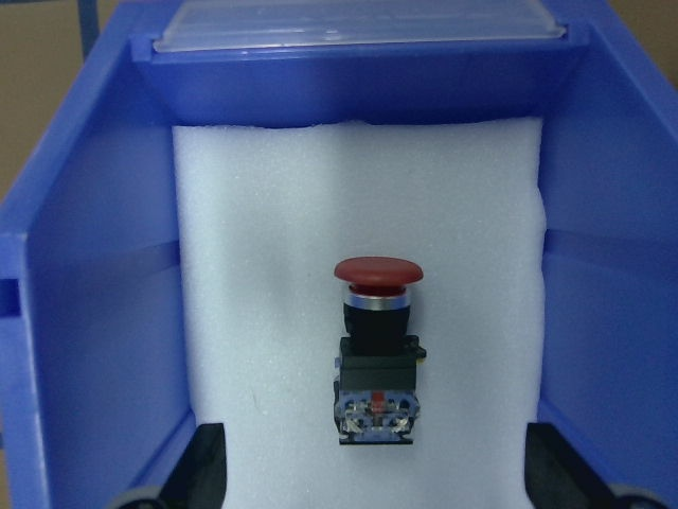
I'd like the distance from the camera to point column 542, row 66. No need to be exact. 0.20 metres
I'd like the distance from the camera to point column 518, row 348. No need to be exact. 0.24 metres
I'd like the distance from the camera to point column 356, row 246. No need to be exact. 0.23 metres
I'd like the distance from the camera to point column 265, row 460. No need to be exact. 0.24 metres
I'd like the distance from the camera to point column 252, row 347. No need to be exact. 0.24 metres
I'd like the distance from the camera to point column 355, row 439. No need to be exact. 0.21 metres
